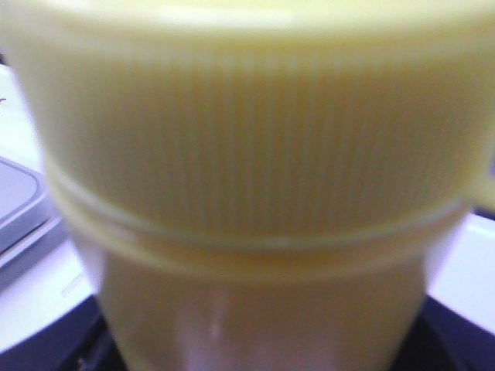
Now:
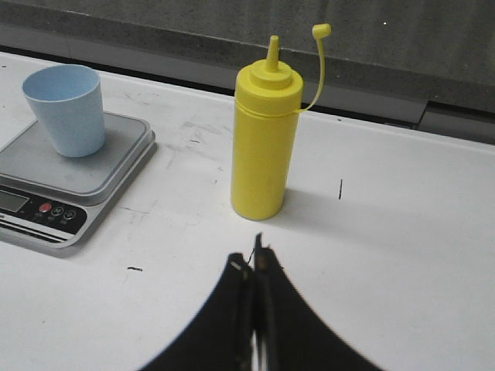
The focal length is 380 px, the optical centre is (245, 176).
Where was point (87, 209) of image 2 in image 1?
out of view
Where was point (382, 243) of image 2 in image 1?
out of view
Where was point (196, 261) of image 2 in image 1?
out of view
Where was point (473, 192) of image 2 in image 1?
out of view
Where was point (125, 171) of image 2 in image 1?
out of view
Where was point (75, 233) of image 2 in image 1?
out of view
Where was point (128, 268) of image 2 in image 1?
out of view
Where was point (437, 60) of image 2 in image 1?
out of view
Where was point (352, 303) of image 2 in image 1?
out of view
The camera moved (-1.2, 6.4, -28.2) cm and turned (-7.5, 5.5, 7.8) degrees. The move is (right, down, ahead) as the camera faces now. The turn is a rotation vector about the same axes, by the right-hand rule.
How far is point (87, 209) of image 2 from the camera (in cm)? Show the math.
Match in image 1: out of view, so can't triangulate
Depth by eye ≈ 40.5 cm
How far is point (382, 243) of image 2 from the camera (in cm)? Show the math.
Match in image 1: out of view, so can't triangulate
Depth by eye ≈ 42.2 cm
